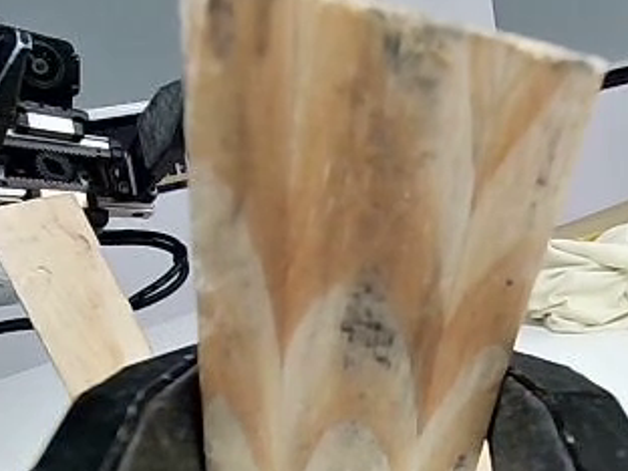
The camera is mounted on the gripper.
[request] What's the depth of the spot at (476, 270) in this frame?
[reply] 7.1 cm
[request] In three-dimensional space, how far apart are the spot at (476, 270) and the spot at (474, 363)?
[reply] 1.3 cm
[request] How far does the camera sit from the spot at (459, 176)?
[reply] 6.7 cm
[request] Check: the spot at (474, 363) nearer than 4 cm to camera? (Y/N)
[reply] N
[request] Distance of the spot at (83, 405) from the lens?
[reply] 6.9 cm
[request] In three-dimensional space, how far apart are the spot at (542, 57) and the spot at (83, 405)?
[reply] 6.3 cm
[request] I'd like to know the distance between the spot at (300, 443) and the spot at (459, 176).
[reply] 3.8 cm
[request] Report the depth value at the spot at (300, 443).
[reply] 7.5 cm
